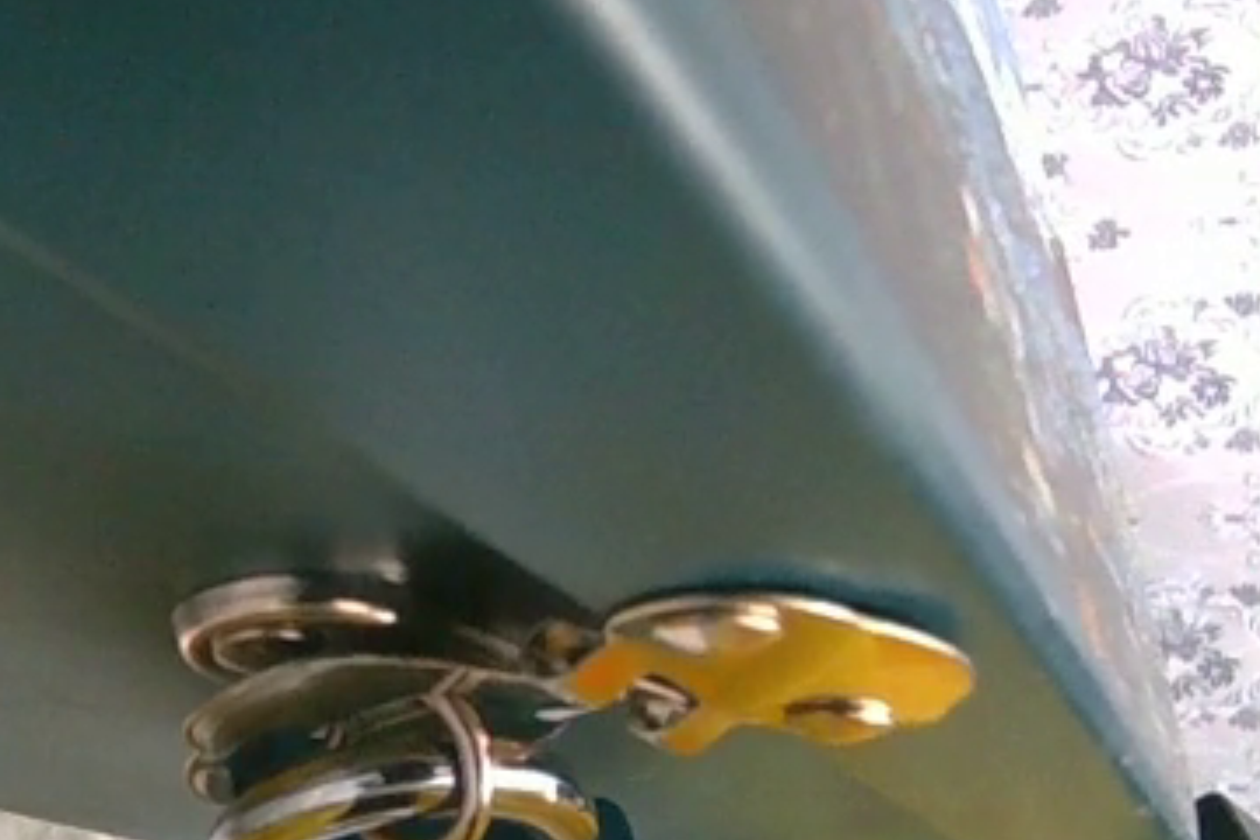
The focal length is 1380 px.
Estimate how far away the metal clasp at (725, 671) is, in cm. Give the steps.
True size ≈ 2.0 cm
Edge pixels: (564, 682), (963, 656)
Apparent size = √((963 − 564)² + (682 − 656)²) = 400 px
Distance = focal length × true size ÷ apparent size = 1380 × 2.0 ÷ 400 = 6.9 cm
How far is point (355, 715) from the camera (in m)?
0.076
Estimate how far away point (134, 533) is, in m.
0.066
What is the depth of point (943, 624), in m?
0.067
